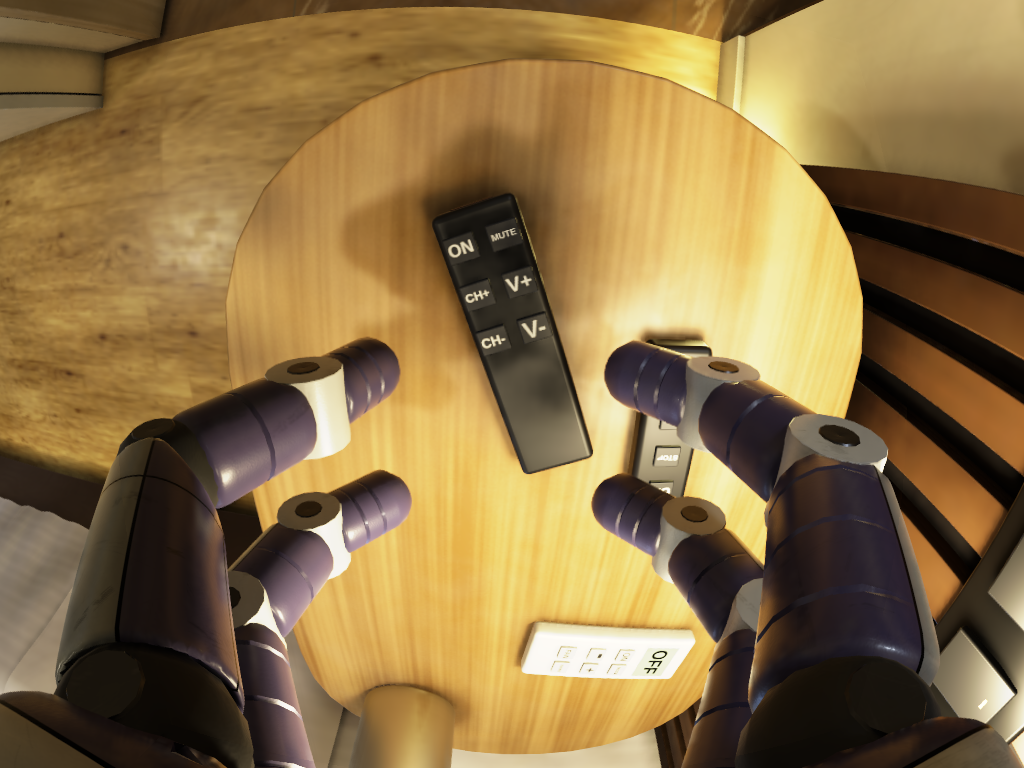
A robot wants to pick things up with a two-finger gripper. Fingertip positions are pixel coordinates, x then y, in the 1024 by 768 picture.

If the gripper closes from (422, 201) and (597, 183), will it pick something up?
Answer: No

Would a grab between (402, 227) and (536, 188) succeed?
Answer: No

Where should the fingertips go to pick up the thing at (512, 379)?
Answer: [[461, 358], [579, 323]]

